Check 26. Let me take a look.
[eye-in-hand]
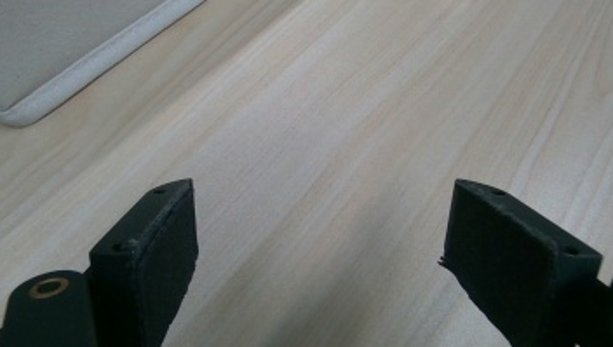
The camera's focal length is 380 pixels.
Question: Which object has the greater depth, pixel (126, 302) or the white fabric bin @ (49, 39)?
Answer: I'd go with the white fabric bin @ (49, 39).

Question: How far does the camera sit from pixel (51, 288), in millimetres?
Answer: I'd say 64 millimetres.

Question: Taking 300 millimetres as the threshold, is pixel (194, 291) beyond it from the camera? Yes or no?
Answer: No

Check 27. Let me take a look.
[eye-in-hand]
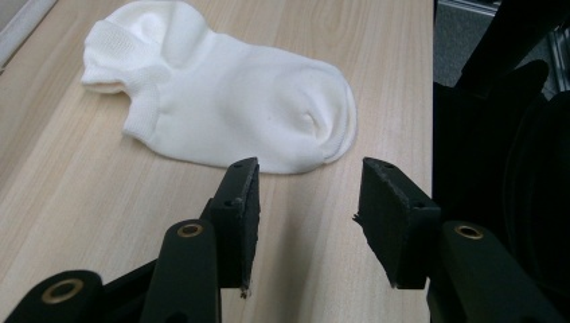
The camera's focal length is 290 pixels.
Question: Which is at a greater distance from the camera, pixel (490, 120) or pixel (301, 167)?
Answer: Pixel (490, 120) lies farther out.

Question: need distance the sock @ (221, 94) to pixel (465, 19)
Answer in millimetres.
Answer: Just about 1324 millimetres.

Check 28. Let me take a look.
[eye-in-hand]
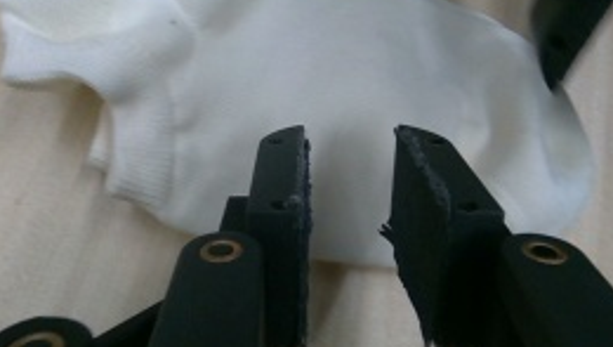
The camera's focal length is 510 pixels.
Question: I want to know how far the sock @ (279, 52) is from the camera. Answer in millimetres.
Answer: Close to 121 millimetres.

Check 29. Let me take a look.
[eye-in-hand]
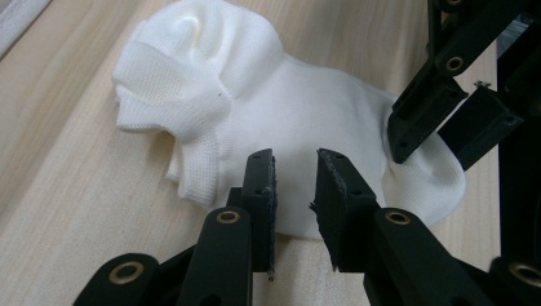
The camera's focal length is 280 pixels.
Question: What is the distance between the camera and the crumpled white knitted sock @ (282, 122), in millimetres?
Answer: Roughly 121 millimetres from the viewpoint.

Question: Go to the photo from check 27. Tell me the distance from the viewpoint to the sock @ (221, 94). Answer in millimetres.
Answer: Roughly 170 millimetres from the viewpoint.

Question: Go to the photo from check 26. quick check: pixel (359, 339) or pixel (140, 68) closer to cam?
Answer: Pretty sure it's pixel (359, 339).

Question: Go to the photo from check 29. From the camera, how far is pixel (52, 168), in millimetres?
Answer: Roughly 115 millimetres.

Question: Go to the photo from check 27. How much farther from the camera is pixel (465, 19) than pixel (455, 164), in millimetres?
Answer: The gap is 864 millimetres.

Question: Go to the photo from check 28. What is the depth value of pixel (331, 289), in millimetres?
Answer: 130 millimetres or so.

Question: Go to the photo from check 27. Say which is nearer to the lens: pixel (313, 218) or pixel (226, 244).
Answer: Pixel (226, 244) is closer.

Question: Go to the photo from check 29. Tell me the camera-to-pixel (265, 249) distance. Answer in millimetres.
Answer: I'd estimate 75 millimetres.

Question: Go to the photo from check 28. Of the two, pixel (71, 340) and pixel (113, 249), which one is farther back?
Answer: pixel (113, 249)

